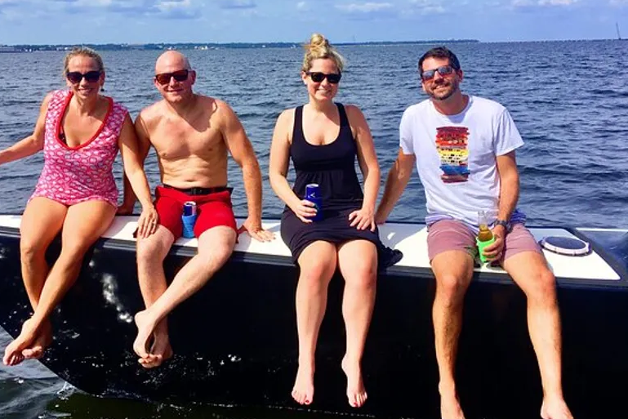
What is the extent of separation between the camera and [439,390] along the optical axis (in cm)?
434

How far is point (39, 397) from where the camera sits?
5.74 metres

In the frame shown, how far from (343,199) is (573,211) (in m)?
7.43

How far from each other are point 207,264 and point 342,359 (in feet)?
3.53

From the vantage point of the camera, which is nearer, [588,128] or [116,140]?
[116,140]

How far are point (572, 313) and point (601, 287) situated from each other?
22cm

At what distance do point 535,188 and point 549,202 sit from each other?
3.33 ft

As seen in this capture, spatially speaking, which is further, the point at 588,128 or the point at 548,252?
the point at 588,128

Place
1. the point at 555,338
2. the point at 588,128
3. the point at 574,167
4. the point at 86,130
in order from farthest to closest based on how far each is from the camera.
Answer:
the point at 588,128
the point at 574,167
the point at 86,130
the point at 555,338

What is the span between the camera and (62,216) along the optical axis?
15.8ft

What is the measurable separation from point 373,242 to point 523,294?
3.02ft

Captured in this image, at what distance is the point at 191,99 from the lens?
16.2 feet

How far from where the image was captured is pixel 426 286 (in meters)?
4.39

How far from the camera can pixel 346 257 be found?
4346 millimetres

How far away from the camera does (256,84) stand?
1653 inches

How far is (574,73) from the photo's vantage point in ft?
151

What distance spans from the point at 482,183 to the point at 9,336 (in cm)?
494

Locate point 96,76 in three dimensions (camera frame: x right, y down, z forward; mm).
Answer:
(-1443, -884, 4748)

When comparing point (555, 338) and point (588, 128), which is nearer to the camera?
point (555, 338)

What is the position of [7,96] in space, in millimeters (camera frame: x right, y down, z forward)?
(-14621, -5380, 33987)

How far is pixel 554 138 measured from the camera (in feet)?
59.4

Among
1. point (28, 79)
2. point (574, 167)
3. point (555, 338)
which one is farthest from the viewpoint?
point (28, 79)

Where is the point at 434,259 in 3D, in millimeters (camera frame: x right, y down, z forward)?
(720, 297, 4350)
